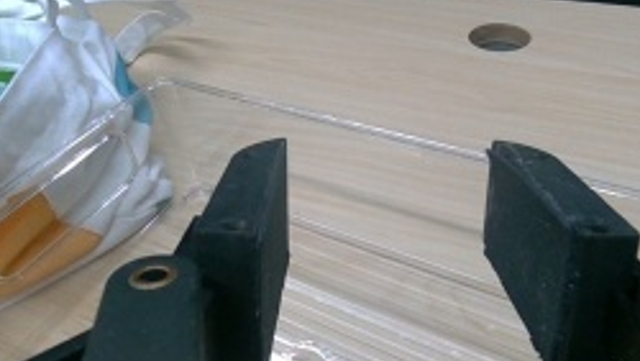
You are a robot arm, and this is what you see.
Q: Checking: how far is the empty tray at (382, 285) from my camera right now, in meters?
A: 0.274 m
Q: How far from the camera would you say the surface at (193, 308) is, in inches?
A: 2.6 in
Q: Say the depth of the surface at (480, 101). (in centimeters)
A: 38.0 cm
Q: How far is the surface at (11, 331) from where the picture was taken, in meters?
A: 0.281 m
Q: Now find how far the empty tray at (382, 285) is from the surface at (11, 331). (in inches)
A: 7.2 in
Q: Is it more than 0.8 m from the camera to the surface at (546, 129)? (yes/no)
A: no
